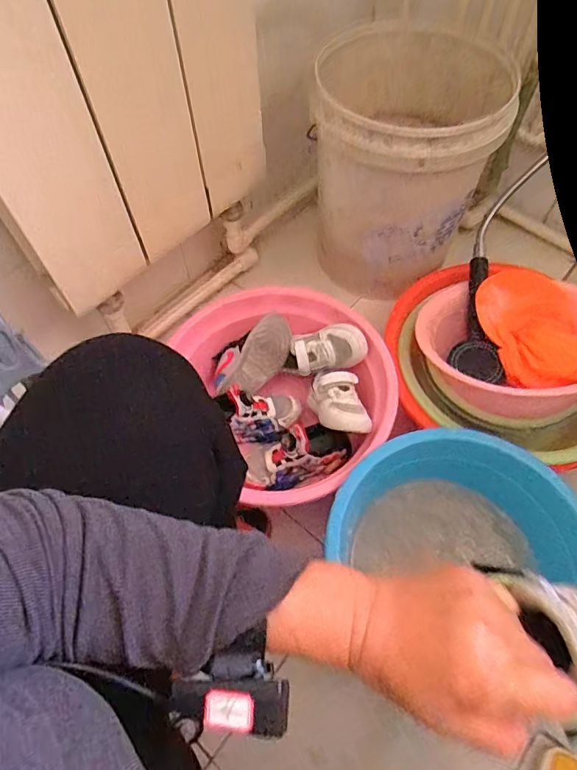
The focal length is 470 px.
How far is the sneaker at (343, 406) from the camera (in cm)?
73.4
